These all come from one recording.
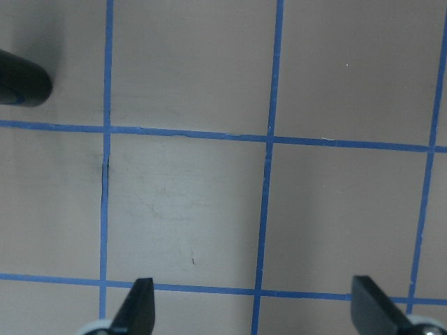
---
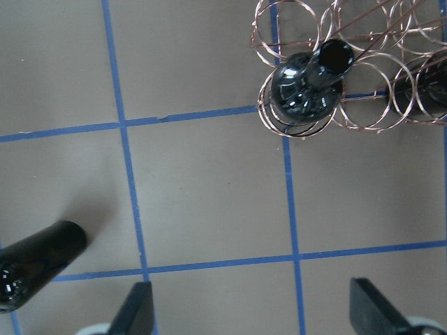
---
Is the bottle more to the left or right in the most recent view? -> Left.
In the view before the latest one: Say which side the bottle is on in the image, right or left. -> Left.
